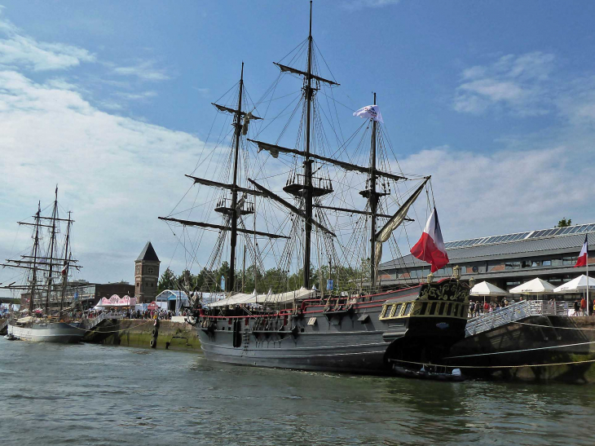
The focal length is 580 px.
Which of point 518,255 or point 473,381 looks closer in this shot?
point 473,381

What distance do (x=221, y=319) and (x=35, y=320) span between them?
3790cm

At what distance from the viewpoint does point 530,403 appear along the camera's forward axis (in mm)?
19750

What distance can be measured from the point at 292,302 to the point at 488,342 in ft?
40.5

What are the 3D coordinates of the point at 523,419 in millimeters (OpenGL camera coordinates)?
(6676, -5798, -17000)

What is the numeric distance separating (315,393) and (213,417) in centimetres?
552

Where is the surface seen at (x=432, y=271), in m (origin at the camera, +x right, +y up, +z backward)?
(5.94, -2.12, -25.36)

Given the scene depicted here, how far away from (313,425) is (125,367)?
63.8 feet

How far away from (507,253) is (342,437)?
38.1 m

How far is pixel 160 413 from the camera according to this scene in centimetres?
1795

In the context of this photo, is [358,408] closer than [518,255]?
Yes

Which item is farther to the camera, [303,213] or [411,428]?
[303,213]

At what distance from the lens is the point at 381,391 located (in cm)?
2211

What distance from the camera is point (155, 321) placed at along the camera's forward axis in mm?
52375

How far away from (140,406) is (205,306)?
2343 centimetres

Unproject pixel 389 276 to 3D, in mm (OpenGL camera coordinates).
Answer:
(9552, -5604, -60000)

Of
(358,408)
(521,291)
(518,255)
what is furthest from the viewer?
(518,255)

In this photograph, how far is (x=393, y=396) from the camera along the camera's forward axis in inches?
824

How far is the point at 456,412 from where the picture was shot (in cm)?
1808

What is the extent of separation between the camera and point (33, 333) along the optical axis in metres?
63.4

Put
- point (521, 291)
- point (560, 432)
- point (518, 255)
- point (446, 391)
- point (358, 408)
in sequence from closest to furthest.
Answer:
point (560, 432)
point (358, 408)
point (446, 391)
point (521, 291)
point (518, 255)

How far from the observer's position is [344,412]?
58.9 feet

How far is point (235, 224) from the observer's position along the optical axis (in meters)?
47.6
